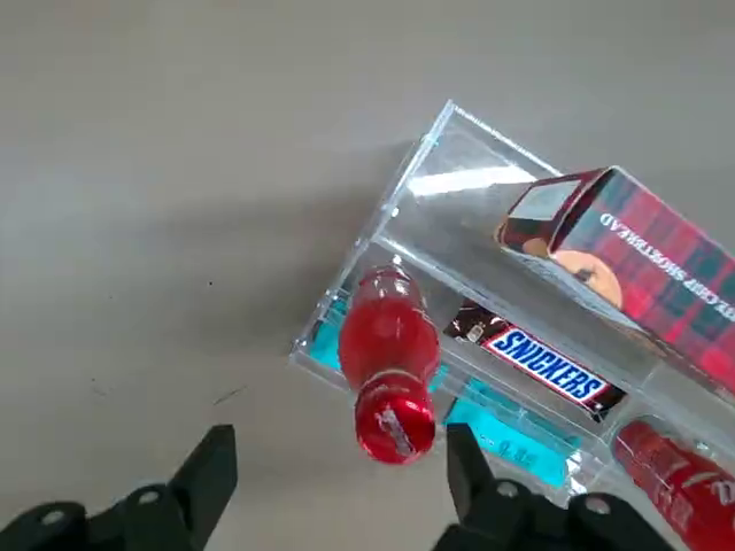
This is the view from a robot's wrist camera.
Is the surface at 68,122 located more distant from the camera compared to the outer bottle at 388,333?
yes
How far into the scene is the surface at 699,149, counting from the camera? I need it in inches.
The camera is 15.0 inches from the surface at 699,149.
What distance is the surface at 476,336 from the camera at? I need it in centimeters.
31.7 centimeters.
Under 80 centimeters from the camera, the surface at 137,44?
yes
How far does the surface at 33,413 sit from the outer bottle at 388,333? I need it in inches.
Looks like 17.0 inches.
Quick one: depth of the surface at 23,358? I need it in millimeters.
The depth is 425 millimeters.
